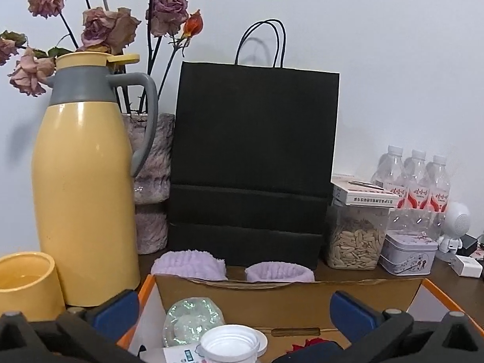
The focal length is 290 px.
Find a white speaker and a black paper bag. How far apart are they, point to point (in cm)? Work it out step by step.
White speaker: at (456, 227), depth ≈ 50.8 cm
Black paper bag: at (253, 168), depth ≈ 44.0 cm
Difference in the image plane ≈ 46.5 cm
Depth difference = 50.8 - 44.0 = 6.8 cm
Total distance = √(difference in the image plane² + depth difference²) = √(46.5² + 6.8²) = 47.0 cm
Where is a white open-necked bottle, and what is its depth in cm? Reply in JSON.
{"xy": [229, 349], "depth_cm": 18.2}
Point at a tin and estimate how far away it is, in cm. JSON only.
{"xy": [408, 254], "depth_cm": 45.1}
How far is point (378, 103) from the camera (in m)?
0.502
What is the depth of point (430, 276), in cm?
46.0
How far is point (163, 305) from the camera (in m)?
0.292
